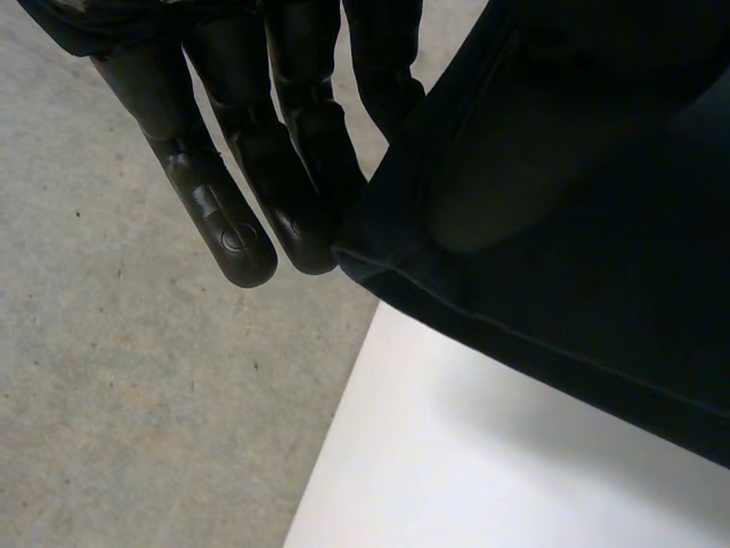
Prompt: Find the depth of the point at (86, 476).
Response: Approx. 0.415 m.

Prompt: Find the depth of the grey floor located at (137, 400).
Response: Approx. 0.432 m.

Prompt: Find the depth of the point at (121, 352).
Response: Approx. 0.431 m.

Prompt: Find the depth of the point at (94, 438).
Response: Approx. 0.419 m.

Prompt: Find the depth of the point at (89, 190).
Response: Approx. 0.431 m.

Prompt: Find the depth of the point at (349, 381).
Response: Approx. 0.490 m.

